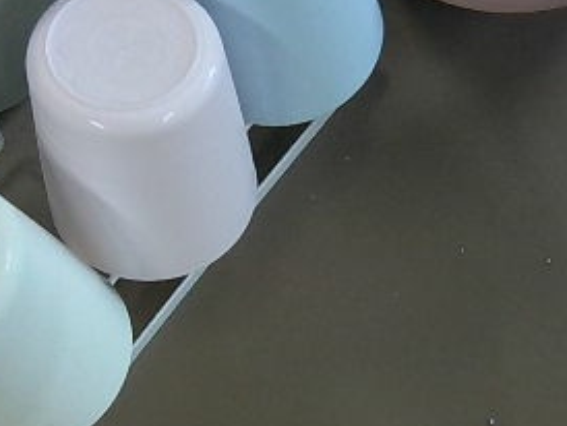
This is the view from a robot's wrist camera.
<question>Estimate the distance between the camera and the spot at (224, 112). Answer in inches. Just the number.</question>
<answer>11.8</answer>
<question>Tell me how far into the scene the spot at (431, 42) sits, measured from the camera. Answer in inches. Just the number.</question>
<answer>18.1</answer>
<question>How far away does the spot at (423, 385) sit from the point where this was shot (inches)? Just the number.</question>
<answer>16.3</answer>
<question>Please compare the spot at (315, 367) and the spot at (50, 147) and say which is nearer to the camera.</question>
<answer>spot at (50, 147)</answer>
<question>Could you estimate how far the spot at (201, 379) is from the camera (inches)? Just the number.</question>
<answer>16.5</answer>
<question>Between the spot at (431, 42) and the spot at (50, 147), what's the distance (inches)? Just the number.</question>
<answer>8.7</answer>
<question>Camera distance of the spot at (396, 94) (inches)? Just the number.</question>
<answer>17.8</answer>
